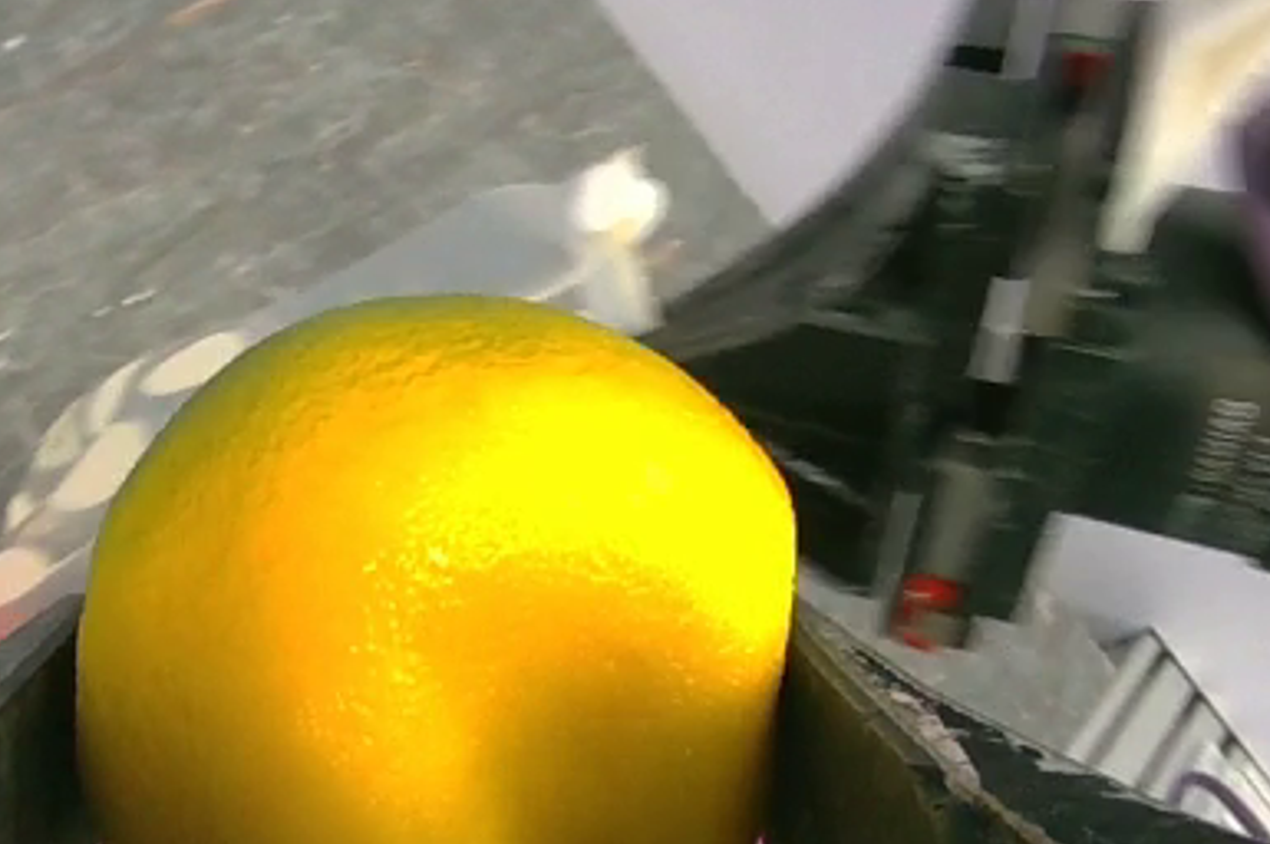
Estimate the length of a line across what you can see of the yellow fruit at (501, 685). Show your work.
True size ≈ 6.1 cm
Opposite edges: (81, 626), (770, 723)
Size in pixels = √((770 − 81)² + (723 − 626)²) = 696 px
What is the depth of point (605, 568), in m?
0.106
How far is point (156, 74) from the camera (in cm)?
57.6
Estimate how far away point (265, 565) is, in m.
0.103
